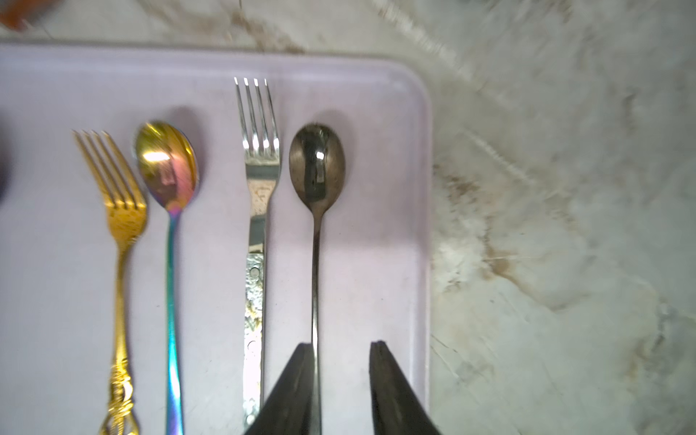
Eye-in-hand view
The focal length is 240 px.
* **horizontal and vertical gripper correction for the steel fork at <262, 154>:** Left by 2.3in, up by 1.8in.
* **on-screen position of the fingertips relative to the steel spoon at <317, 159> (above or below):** Below.
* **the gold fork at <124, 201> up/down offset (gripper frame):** Up by 0.9in.
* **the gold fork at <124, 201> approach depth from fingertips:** 3.5in.
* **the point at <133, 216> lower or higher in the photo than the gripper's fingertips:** Higher.
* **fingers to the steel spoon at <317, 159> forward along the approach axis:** 3.6in.
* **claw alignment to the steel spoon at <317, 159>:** Left by 0.7in, up by 1.9in.
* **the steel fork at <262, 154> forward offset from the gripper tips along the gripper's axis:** 4.4in.
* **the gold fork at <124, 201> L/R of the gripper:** Left.
